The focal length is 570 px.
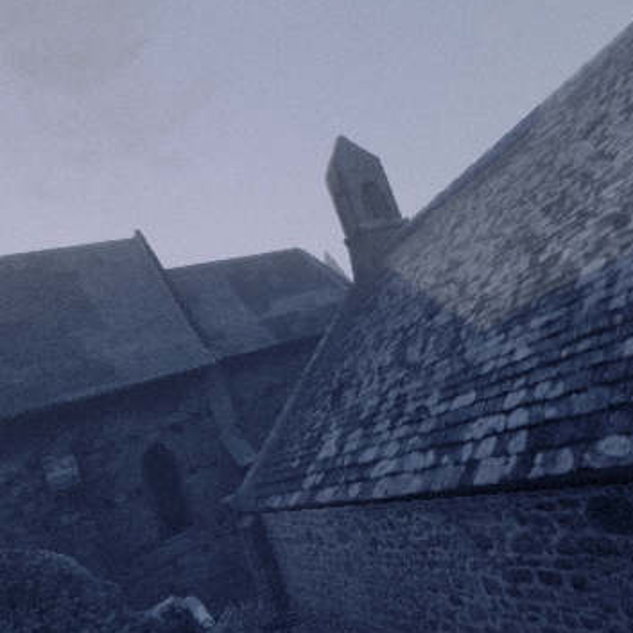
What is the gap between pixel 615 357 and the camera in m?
5.27

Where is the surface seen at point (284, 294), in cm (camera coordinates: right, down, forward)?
(-101, -79, 2221)

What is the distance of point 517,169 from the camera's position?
1125cm

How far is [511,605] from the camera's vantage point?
21.3 ft

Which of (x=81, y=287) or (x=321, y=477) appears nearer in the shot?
(x=321, y=477)

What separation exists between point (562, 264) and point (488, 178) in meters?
6.02

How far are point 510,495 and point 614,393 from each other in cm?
182

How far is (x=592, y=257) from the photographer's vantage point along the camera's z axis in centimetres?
667

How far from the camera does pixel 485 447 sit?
6.58 metres

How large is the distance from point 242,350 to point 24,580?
29.4 ft

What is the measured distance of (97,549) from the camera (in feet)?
49.4

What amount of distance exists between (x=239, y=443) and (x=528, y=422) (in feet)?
41.4

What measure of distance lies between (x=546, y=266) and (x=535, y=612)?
14.5 feet

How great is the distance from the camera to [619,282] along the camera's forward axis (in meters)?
5.88

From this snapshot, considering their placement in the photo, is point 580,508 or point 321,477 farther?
point 321,477

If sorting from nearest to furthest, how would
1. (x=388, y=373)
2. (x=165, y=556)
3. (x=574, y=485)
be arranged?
(x=574, y=485) < (x=388, y=373) < (x=165, y=556)

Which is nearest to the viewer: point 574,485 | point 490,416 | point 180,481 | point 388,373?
point 574,485

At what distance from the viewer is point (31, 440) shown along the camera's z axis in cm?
1638

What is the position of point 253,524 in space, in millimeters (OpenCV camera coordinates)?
(-1443, 5271, 14933)

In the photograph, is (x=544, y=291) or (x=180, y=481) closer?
(x=544, y=291)

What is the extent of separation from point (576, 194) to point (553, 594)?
5.47m

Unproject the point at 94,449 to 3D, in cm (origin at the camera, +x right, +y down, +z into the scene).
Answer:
(-578, 361, 1676)

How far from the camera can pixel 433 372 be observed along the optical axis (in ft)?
30.4
